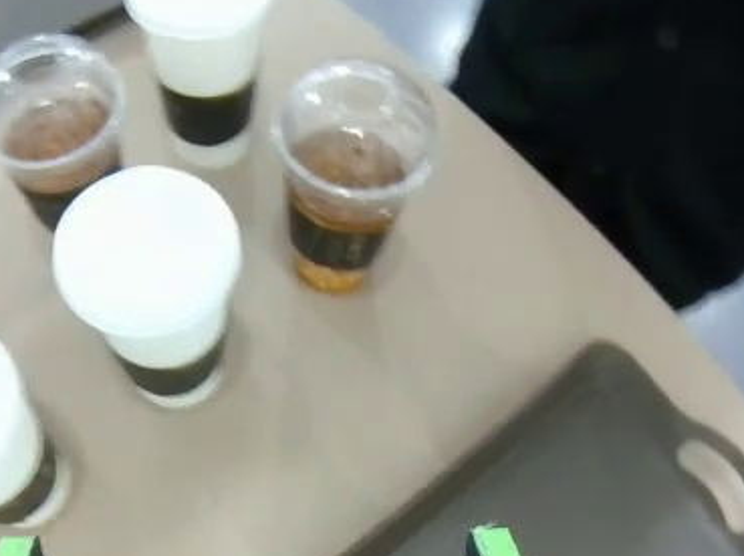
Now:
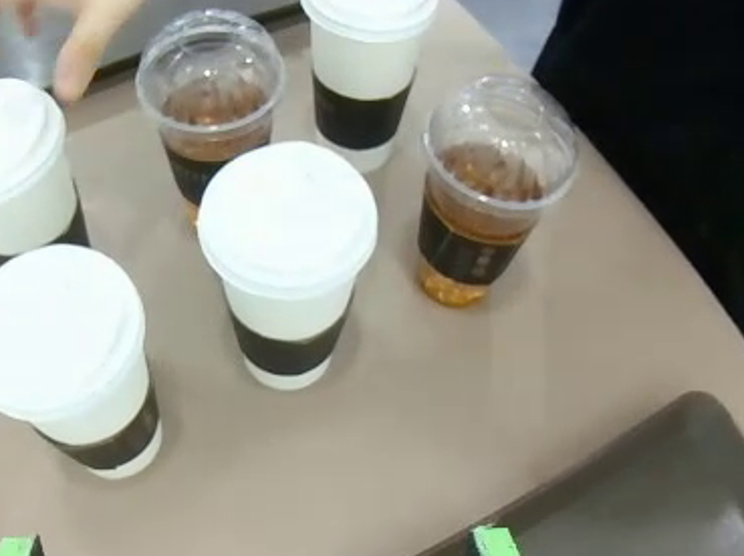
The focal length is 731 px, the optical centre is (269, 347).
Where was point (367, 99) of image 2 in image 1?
[214, 95]
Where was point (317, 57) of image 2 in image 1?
[155, 61]
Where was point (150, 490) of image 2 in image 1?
[65, 532]
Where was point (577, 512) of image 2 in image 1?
[493, 479]
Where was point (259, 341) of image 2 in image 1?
[144, 371]
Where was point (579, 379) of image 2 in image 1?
[475, 344]
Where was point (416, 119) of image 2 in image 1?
[269, 106]
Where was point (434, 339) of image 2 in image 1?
[322, 329]
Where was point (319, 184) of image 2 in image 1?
[172, 210]
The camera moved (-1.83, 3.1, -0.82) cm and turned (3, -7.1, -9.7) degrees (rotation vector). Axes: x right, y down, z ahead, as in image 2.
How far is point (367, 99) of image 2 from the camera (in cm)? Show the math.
Same point in image 1: (214, 95)
Lens distortion: too large to triangulate
Depth by eye ~ 48.9 cm
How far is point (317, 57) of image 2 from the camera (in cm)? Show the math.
Same point in image 1: (155, 61)
Lens distortion: too large to triangulate
Depth by eye ~ 47.9 cm
